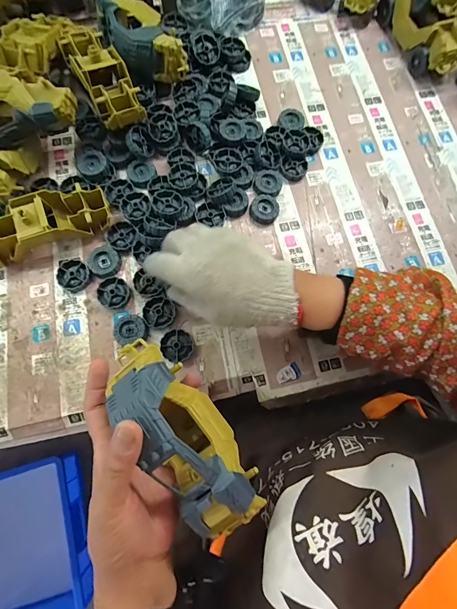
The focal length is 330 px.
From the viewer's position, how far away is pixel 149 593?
25.8cm

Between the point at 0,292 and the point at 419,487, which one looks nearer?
the point at 419,487

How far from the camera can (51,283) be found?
1.354ft

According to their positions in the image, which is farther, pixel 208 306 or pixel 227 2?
pixel 227 2

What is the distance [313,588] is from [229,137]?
18.91 inches

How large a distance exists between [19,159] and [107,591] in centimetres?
45.7

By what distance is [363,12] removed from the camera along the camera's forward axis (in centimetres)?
50.4

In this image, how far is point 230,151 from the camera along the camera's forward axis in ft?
1.441

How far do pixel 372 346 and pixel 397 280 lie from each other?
66mm

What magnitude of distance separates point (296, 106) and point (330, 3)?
216 mm

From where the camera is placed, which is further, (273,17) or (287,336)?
(273,17)

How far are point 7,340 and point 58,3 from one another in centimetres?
54.1

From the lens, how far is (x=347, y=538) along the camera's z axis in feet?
0.825

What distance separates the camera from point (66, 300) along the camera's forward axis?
1.339ft

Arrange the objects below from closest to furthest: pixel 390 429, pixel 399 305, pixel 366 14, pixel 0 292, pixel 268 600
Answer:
pixel 268 600
pixel 399 305
pixel 390 429
pixel 0 292
pixel 366 14

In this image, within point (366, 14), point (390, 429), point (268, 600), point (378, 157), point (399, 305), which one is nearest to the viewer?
point (268, 600)

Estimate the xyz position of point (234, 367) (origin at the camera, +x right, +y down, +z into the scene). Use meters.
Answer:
(0.007, 0.075, 0.388)

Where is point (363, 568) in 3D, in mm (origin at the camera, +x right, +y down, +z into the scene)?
(92, 180, 223)

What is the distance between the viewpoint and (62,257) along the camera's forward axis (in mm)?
422

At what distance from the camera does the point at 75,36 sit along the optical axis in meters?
0.439

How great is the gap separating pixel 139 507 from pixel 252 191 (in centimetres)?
38.3

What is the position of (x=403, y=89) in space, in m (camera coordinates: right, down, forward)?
(0.278, -0.342, 0.505)

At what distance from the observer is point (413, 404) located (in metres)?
0.430
